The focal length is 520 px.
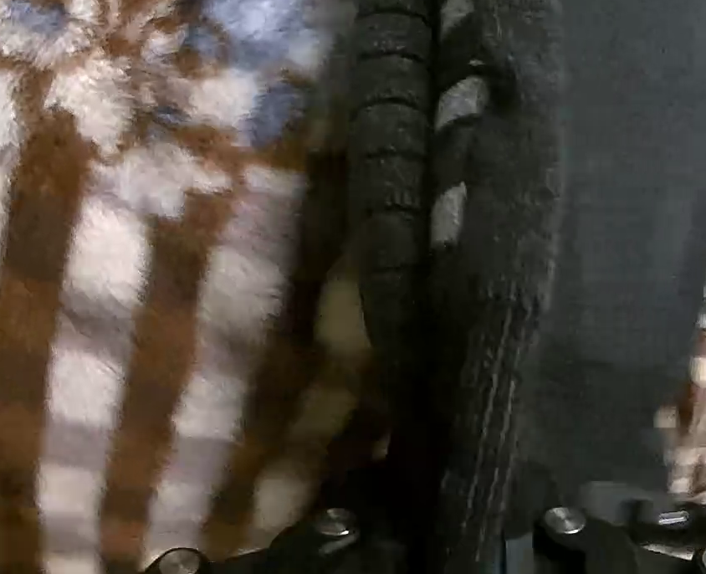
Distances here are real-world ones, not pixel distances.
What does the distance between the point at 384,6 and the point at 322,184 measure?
0.155 ft

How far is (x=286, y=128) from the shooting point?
120 millimetres

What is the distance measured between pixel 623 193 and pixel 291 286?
130 mm

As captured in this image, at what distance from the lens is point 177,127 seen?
107 millimetres

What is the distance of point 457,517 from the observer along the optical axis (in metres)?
0.074

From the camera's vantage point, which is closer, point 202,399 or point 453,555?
point 453,555

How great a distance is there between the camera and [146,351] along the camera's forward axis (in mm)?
118

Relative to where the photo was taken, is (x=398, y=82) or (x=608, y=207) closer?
(x=398, y=82)

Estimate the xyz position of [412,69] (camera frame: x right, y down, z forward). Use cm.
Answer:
(1.1, -4.5, 9.9)

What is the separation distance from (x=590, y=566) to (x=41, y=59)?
0.443 feet

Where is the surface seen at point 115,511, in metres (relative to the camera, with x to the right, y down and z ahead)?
(-0.069, 0.061, 0.124)

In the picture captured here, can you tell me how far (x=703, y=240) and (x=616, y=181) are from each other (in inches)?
3.10

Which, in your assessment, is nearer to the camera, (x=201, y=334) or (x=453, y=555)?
(x=453, y=555)

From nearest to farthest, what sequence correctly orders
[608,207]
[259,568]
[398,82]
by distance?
[259,568] → [398,82] → [608,207]

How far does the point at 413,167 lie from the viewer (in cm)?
9.6

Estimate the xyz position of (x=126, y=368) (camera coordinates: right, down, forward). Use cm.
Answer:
(-5.6, 1.9, 11.6)

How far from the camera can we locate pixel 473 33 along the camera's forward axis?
0.284ft

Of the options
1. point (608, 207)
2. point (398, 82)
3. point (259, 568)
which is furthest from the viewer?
point (608, 207)

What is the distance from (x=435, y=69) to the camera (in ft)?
0.318

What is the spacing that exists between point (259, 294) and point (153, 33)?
68 millimetres

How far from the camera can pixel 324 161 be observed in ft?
0.419

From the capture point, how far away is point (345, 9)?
11.7 cm

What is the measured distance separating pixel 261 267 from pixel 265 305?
10 mm
